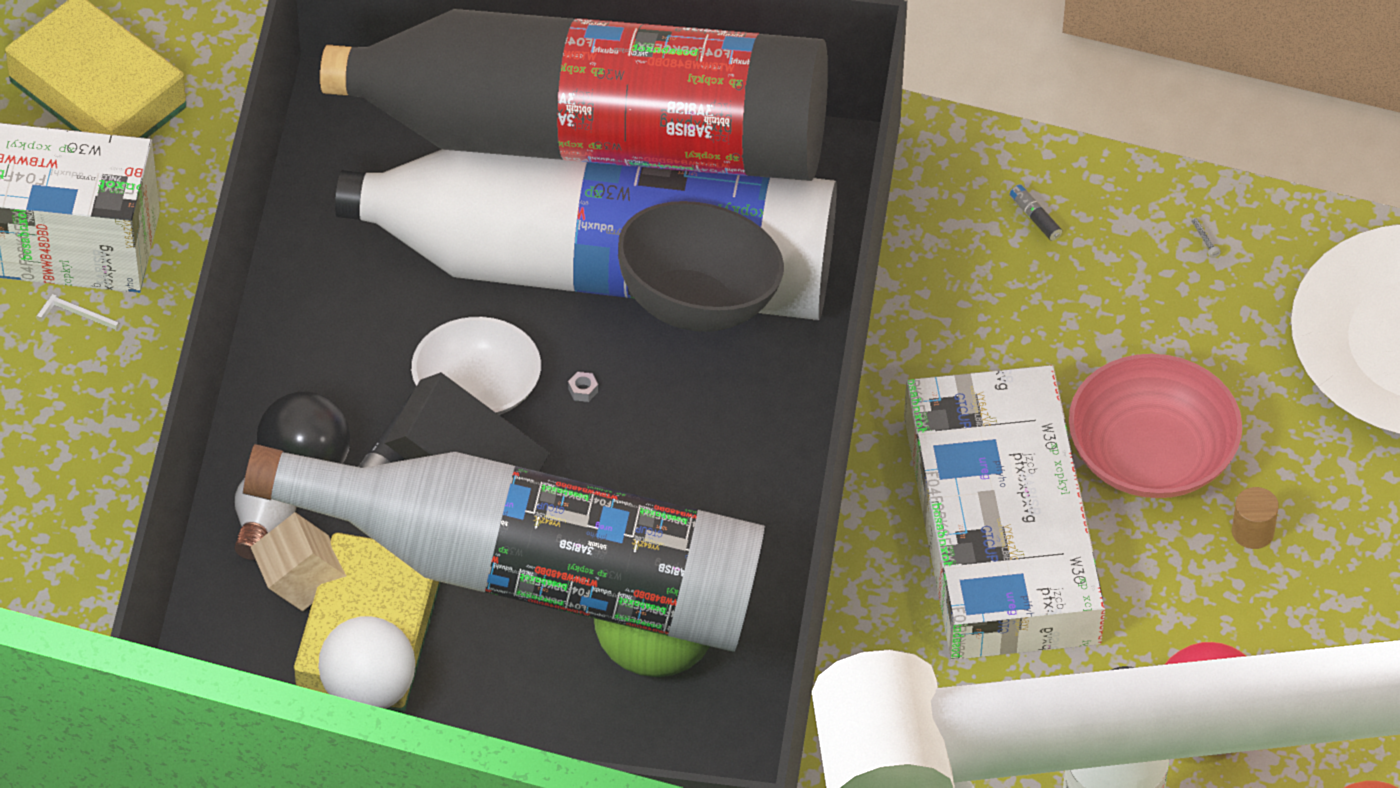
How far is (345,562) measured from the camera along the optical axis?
10.972 feet

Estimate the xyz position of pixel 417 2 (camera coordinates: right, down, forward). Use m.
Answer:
(-0.182, -0.252, 3.565)

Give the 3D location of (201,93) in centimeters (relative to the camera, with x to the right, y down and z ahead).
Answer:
(-32.5, -19.6, 360.8)

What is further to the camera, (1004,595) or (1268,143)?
(1268,143)

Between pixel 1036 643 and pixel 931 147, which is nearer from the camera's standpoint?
pixel 1036 643

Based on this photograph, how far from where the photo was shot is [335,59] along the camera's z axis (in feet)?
11.320

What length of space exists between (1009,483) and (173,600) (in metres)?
0.514

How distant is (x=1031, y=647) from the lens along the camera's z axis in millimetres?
3347

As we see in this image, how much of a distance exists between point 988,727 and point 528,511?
0.503m

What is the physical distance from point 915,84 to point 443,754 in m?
1.977

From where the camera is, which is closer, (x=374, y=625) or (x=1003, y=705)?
(x=1003, y=705)

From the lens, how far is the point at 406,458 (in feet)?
11.076

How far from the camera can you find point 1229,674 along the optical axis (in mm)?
2826

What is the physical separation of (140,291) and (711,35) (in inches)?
15.96

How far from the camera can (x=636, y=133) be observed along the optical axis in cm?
340.1

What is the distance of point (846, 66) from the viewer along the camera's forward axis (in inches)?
139.98

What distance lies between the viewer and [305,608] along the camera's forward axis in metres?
3.345
